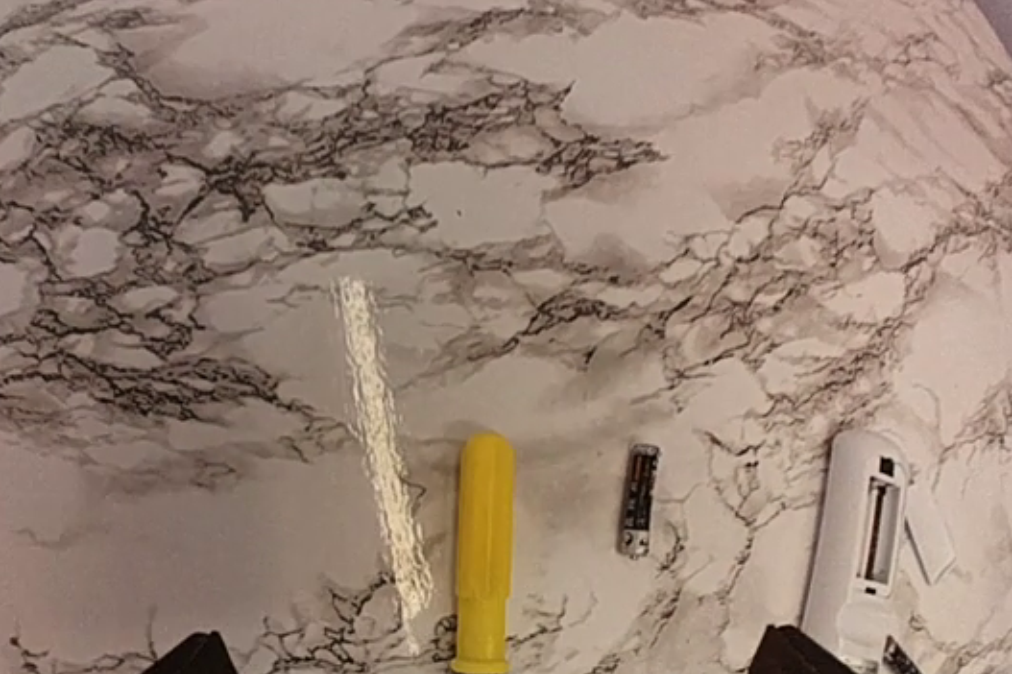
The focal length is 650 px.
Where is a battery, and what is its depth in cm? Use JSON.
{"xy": [642, 459], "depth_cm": 23.5}
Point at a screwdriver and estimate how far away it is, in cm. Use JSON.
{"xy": [484, 488], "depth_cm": 21.2}
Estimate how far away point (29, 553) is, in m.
0.177
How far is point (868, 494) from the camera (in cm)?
24.3
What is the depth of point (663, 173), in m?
0.293
